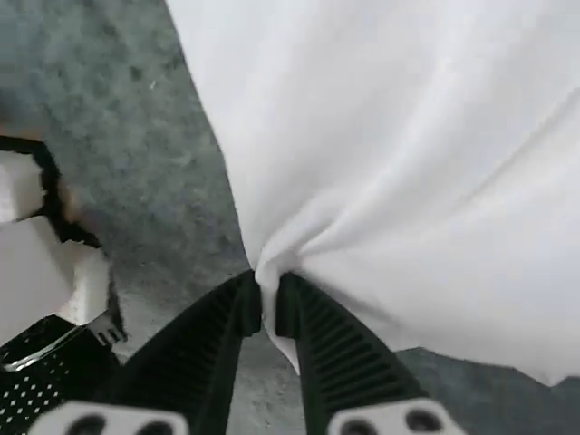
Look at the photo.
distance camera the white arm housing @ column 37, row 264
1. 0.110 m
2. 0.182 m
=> 2. 0.182 m
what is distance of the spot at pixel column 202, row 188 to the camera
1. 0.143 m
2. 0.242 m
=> 1. 0.143 m
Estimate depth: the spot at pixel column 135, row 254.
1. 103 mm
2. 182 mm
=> 2. 182 mm
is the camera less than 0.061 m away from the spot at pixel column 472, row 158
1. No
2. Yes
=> 1. No
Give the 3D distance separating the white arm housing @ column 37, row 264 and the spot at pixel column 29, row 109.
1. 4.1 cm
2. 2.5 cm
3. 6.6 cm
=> 3. 6.6 cm
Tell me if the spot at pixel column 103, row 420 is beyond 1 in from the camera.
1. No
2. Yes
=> 2. Yes
